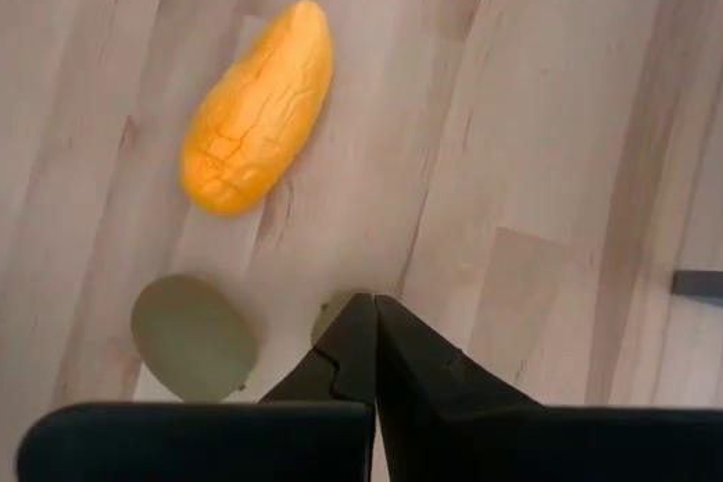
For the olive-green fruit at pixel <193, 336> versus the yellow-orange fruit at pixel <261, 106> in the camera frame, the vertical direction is down.
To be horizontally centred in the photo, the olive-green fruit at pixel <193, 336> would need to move right.
